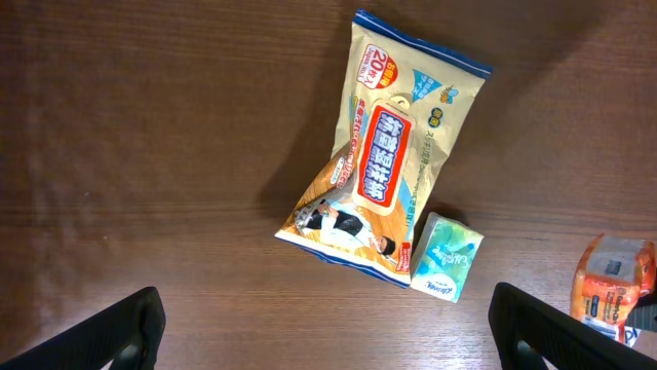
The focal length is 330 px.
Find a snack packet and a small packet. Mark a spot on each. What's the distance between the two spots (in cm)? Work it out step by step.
Snack packet: pixel (414, 83), depth ≈ 30.0 cm
Small packet: pixel (448, 246), depth ≈ 31.6 cm
Gap across the image ≈ 15.4 cm
Depth gap = 31.6 − 30.0 = 1.6 cm
Straight-line distance = √(gap across the image² + depth gap²) = √(15.4² + 1.6²) = 15.5 cm
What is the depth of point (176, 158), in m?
0.318
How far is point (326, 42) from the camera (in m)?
0.319
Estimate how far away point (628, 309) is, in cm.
18.4
